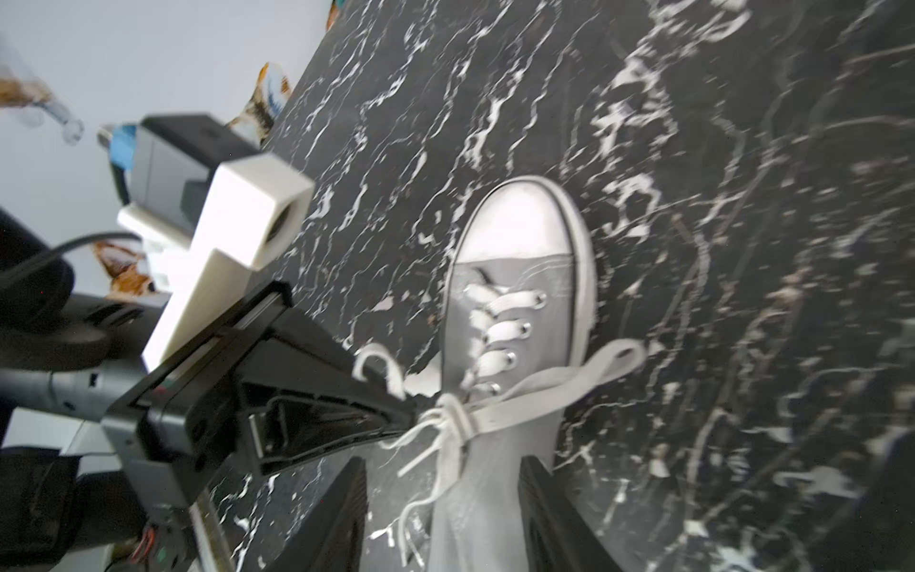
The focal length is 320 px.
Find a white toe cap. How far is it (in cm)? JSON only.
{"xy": [516, 227], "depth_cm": 18.1}
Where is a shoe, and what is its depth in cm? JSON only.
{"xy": [522, 277], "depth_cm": 16.8}
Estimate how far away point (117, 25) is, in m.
0.413
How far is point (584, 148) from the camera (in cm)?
22.2
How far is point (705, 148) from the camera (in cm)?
18.5
